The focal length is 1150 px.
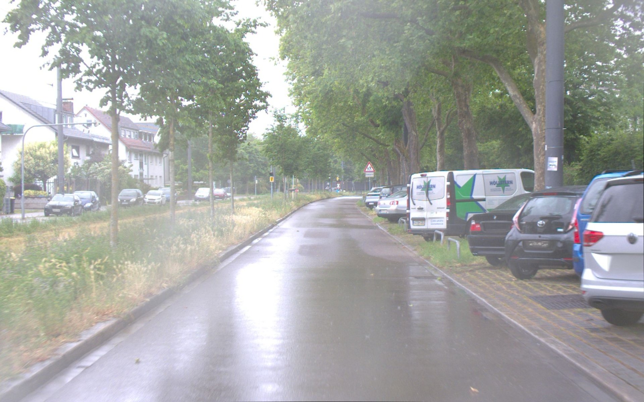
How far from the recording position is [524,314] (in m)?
13.7

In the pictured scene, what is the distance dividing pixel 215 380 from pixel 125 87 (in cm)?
899

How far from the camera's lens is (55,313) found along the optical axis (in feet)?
35.0

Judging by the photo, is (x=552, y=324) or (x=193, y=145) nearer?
(x=552, y=324)

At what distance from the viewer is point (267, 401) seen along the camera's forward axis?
8035 millimetres

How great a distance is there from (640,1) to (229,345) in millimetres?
25288

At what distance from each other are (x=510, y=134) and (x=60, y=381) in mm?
45751

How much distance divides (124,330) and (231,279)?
7.05m

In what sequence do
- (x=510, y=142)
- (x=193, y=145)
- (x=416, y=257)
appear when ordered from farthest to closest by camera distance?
(x=510, y=142), (x=416, y=257), (x=193, y=145)

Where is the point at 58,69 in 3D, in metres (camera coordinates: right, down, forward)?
(-3.88, -1.88, 17.08)

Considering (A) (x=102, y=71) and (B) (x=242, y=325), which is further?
(A) (x=102, y=71)

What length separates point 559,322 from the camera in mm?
12657

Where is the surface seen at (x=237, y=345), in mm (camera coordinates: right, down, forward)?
(-784, 1405, 10914)

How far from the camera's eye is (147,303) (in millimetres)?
13151

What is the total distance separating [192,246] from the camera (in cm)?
1948

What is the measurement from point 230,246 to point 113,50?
28.7ft

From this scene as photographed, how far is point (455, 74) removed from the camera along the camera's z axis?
132 feet

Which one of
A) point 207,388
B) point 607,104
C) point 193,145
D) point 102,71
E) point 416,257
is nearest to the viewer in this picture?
point 207,388

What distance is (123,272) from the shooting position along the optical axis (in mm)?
15172

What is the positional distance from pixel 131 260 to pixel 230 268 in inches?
238

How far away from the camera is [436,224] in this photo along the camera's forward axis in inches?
1196

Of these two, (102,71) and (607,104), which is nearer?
(102,71)

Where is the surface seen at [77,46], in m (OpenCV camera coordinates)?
(-3.47, -2.14, 16.48)
